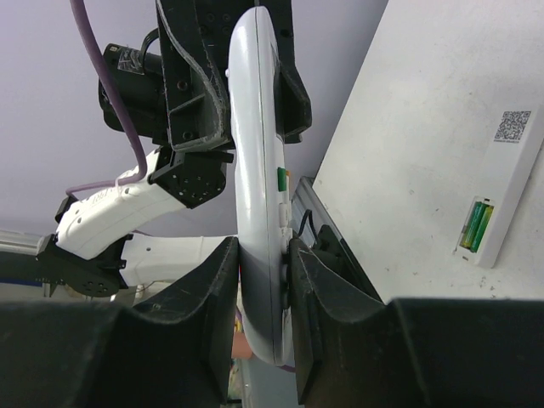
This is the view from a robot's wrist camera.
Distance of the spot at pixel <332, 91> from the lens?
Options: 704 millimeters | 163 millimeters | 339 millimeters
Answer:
704 millimeters
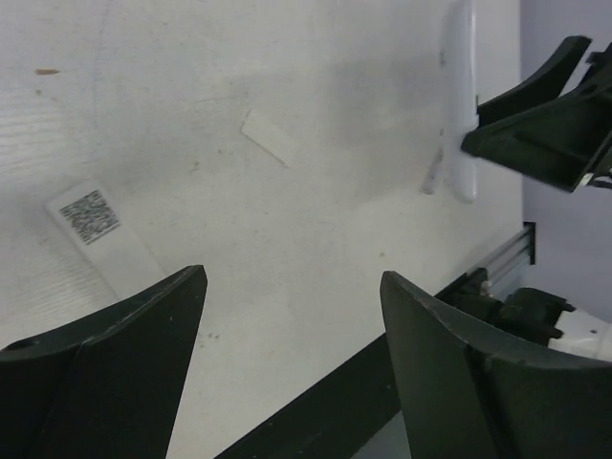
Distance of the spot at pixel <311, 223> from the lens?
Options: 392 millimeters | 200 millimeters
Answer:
392 millimeters
